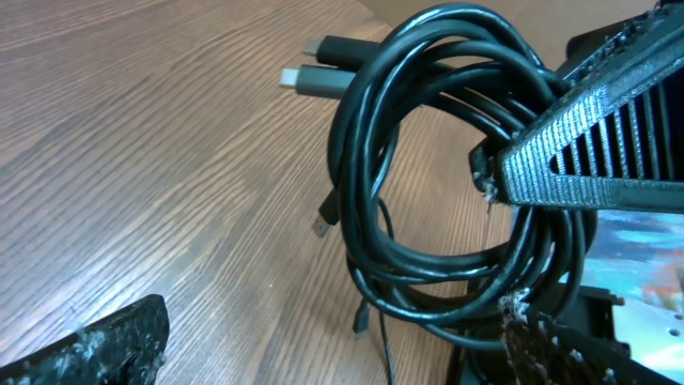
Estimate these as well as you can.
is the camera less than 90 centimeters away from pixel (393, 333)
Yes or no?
yes
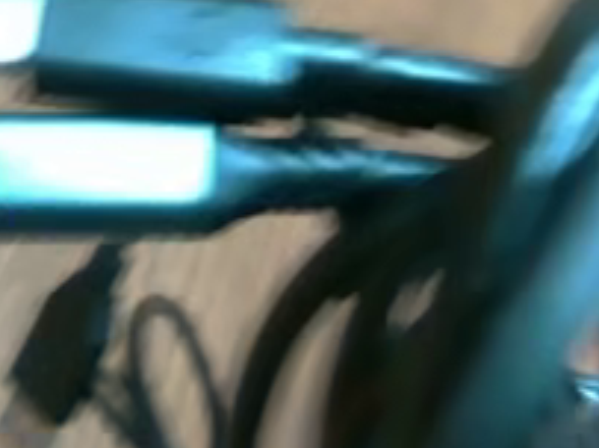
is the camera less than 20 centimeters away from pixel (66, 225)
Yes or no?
yes
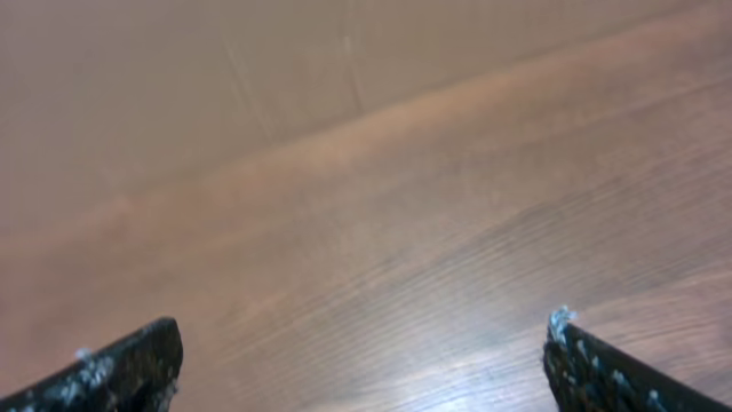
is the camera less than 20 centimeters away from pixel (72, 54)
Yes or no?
no
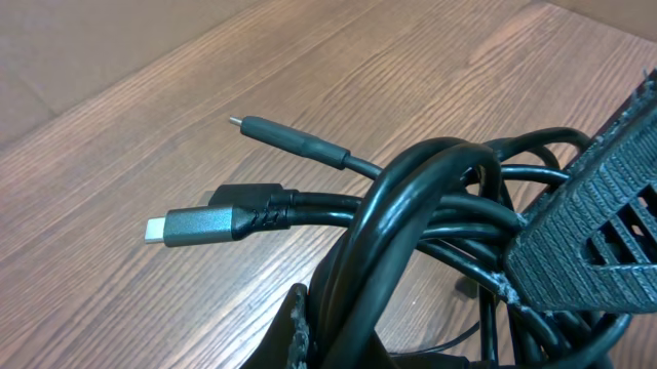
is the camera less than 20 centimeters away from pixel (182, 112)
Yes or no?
no
